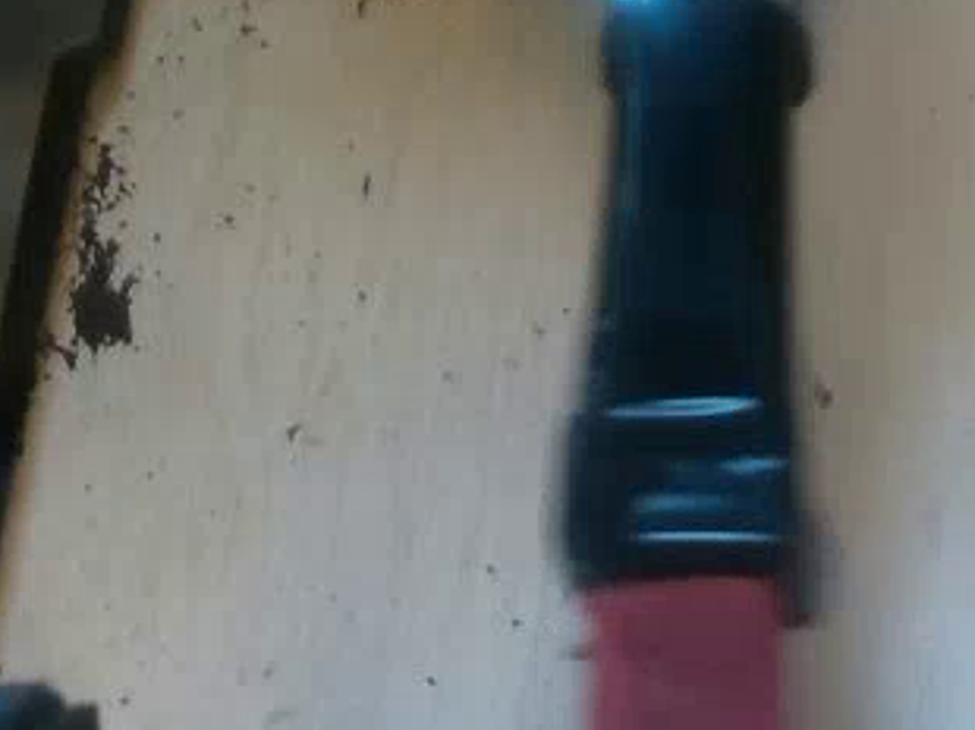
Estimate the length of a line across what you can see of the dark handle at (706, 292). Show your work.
True span: about 2.0 cm
Opposite edges: (600, 288), (788, 296)
Span in the image = sqrt((788 - 600)^2 + (296 - 288)^2) = 188 px
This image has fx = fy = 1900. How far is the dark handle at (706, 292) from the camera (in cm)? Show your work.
Depth = focal length * true span / span in the image = 1900 * 2.0 / 188 = 20.2 cm
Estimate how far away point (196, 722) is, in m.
0.35
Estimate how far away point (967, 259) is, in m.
0.35
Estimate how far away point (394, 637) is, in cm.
34.4
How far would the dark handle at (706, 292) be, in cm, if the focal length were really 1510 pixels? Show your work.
Depth = focal length * true span / span in the image = 1510 * 2.0 / 188 = 16.1 cm
